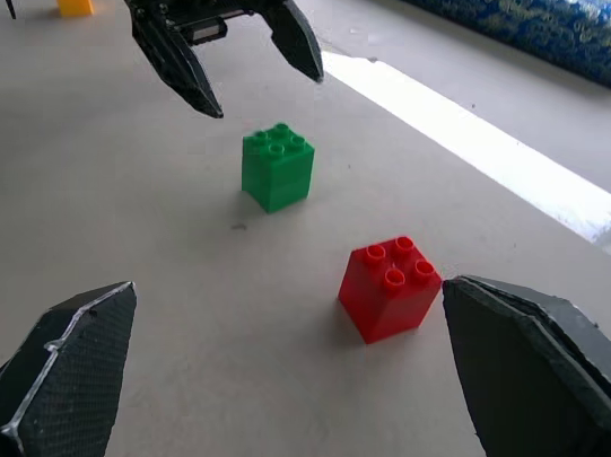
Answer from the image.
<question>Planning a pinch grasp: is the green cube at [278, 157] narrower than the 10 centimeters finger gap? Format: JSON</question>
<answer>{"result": true}</answer>
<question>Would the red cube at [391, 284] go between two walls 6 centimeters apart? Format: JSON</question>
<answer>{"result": true}</answer>
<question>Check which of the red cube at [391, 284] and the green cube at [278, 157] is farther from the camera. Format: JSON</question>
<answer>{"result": "green cube"}</answer>
